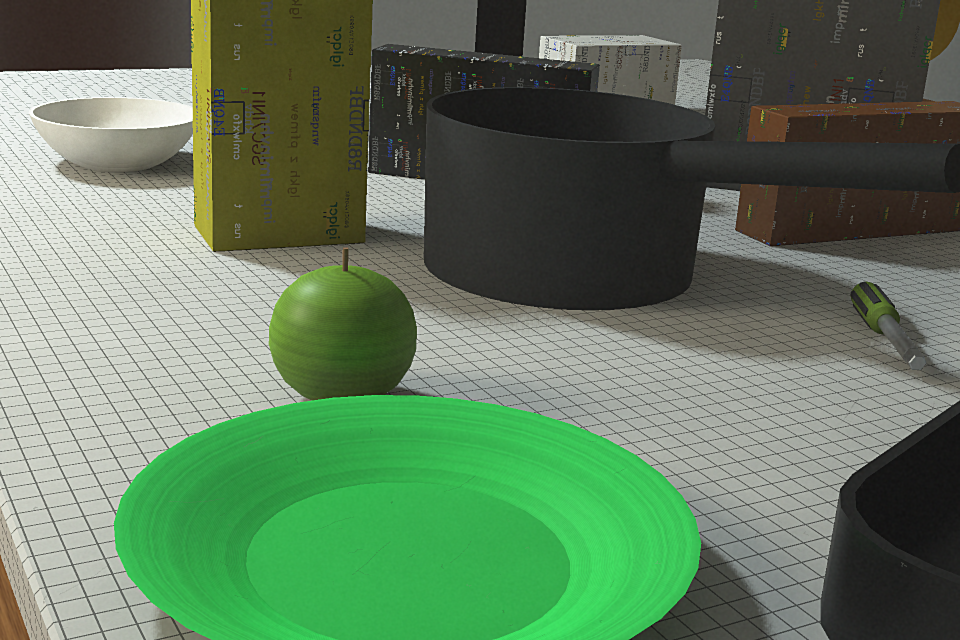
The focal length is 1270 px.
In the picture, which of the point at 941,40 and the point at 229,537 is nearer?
the point at 229,537

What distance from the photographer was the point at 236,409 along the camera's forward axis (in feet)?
1.81

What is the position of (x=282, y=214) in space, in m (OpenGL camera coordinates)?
(-0.120, 0.064, -0.774)

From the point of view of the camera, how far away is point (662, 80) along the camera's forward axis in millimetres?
1265

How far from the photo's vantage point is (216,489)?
45.5cm

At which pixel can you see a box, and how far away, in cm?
[847, 207], 87.0 cm

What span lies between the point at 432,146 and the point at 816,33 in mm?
374

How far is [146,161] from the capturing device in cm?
92.9

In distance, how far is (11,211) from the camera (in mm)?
822

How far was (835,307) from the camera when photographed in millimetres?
738

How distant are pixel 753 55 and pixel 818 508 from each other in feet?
1.80

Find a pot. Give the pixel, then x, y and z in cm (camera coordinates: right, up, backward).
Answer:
(609, 194), at (7.0, 6.8, -68.3)

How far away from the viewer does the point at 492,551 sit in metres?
0.44

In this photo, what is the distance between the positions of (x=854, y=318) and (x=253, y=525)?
40.7 cm

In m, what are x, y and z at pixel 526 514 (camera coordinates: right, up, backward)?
(0.017, -0.072, -0.470)

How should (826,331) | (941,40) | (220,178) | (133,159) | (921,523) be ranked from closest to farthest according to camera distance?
(921,523) → (826,331) → (220,178) → (133,159) → (941,40)

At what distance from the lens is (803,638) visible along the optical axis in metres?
0.41

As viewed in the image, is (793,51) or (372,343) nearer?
(372,343)

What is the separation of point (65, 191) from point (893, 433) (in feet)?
1.90
